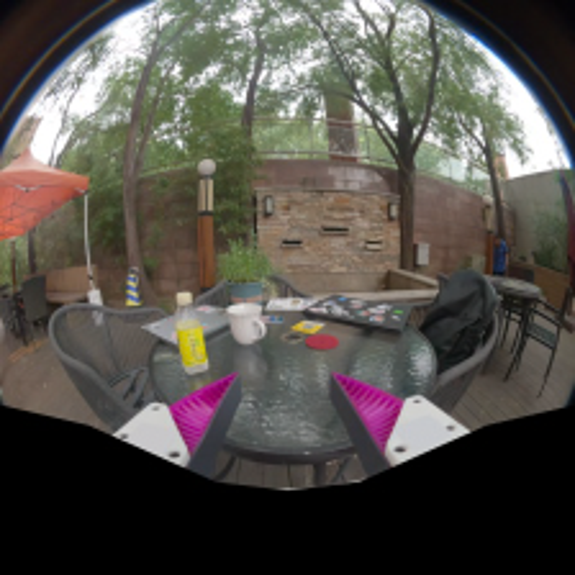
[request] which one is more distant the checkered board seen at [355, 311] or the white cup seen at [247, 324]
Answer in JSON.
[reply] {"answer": "checkered board"}
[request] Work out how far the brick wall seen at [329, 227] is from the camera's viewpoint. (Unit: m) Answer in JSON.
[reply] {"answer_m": 3.60}
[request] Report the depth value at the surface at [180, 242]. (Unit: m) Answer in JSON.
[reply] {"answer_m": 3.01}
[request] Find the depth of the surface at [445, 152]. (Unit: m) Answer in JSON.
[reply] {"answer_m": 3.33}
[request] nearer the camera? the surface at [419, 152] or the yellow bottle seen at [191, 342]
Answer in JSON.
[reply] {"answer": "yellow bottle seen at [191, 342]"}
